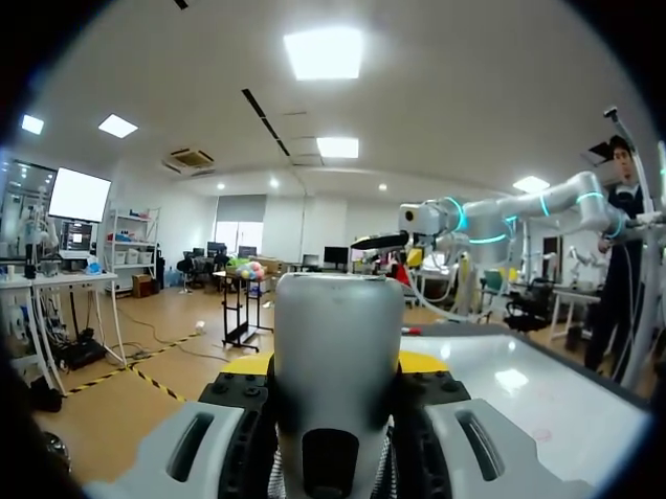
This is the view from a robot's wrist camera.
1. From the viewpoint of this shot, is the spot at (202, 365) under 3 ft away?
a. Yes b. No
b.
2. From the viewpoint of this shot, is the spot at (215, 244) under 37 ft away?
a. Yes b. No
a.
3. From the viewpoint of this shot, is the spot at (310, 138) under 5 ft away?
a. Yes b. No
b.
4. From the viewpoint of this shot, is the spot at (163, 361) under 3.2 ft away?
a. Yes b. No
b.
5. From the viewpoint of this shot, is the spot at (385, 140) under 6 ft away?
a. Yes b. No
b.
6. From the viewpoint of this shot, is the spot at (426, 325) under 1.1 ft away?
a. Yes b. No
b.
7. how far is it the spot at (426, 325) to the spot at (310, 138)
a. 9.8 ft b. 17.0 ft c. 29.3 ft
a.
